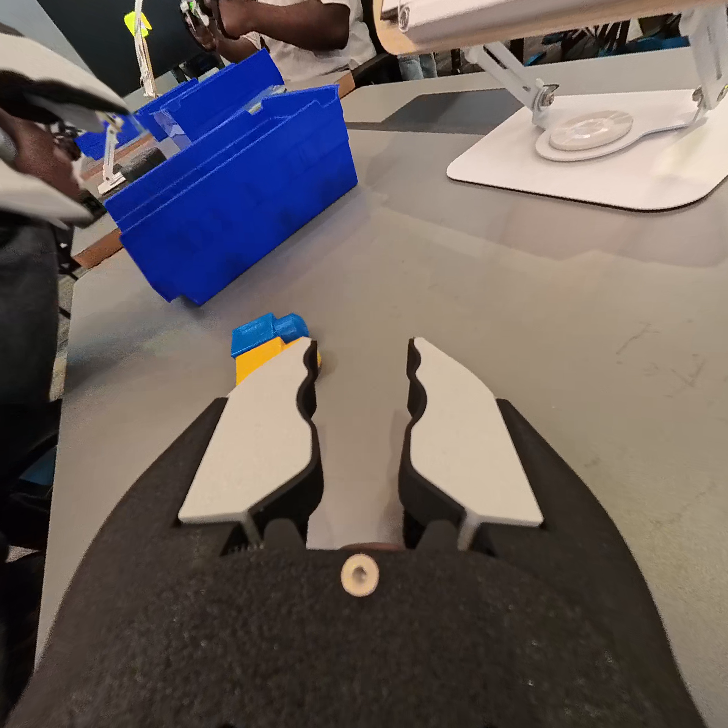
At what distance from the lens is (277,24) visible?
0.87m

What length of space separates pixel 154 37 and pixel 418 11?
13.179 ft

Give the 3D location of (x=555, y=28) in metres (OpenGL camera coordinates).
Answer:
(0.114, 0.200, -0.182)

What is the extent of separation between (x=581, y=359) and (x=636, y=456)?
56 mm

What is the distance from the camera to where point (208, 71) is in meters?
2.96

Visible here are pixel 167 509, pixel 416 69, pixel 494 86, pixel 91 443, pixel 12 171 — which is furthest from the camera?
pixel 416 69

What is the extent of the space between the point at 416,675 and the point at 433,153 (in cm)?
47.1

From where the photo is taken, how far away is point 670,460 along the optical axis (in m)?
0.13

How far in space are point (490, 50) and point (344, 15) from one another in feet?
3.35

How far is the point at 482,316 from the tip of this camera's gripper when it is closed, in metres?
0.11

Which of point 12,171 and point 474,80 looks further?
point 474,80

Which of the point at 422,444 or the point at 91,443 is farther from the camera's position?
the point at 91,443

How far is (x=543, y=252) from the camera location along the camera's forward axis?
22.9 centimetres

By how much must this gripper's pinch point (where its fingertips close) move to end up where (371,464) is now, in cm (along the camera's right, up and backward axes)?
(0.5, -6.9, -3.7)

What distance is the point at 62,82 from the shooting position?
7.13 inches

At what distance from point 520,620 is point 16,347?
45.3cm

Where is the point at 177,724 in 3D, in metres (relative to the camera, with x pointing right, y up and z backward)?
(-0.022, -0.043, -0.036)

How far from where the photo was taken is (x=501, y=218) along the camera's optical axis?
27.0 cm

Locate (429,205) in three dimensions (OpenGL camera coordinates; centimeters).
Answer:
(6.9, 16.8, -32.3)

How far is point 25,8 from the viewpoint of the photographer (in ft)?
9.17

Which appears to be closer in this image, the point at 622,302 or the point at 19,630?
the point at 622,302

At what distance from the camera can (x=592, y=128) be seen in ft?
0.91

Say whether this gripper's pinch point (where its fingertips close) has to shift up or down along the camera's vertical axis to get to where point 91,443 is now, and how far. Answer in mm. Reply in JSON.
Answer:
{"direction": "down", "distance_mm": 84}

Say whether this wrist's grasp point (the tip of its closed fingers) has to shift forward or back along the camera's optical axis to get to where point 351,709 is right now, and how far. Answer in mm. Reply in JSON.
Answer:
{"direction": "back", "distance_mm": 106}

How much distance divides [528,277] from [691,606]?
0.612 ft

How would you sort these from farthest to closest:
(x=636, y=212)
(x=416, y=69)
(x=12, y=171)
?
(x=416, y=69) > (x=636, y=212) > (x=12, y=171)

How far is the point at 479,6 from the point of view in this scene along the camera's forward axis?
186mm
